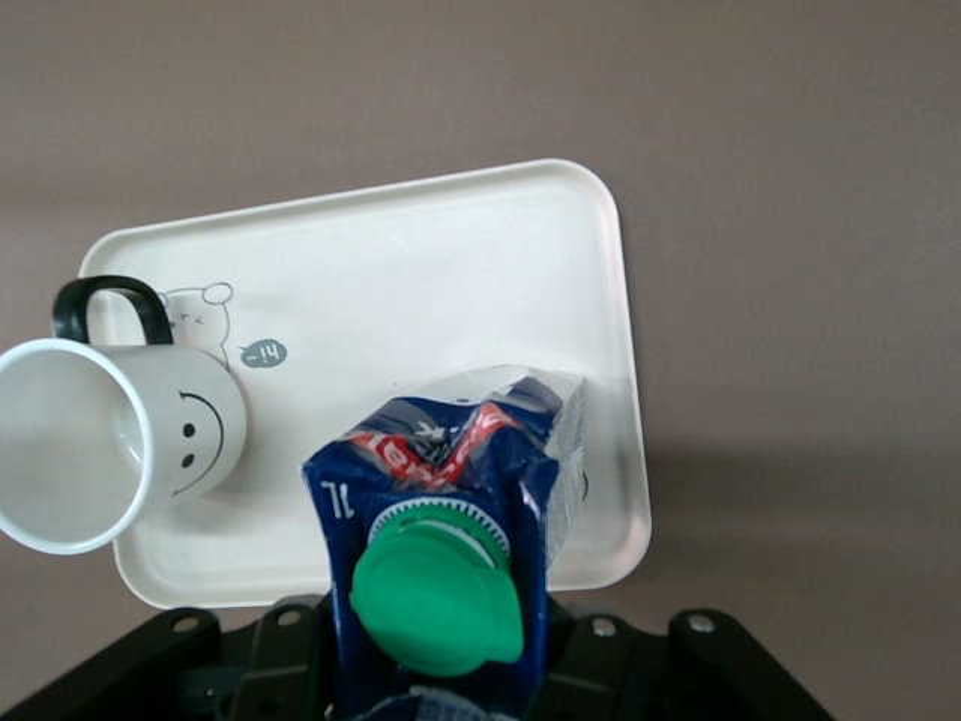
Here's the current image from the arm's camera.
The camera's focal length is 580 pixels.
<question>How wide do my fingers need to spread to hold the green cap located at 436,594?</question>
<answer>~3.3 cm.</answer>
<question>The green cap located at 436,594 is how far from the cup located at 117,434?</question>
<answer>~29.2 cm.</answer>
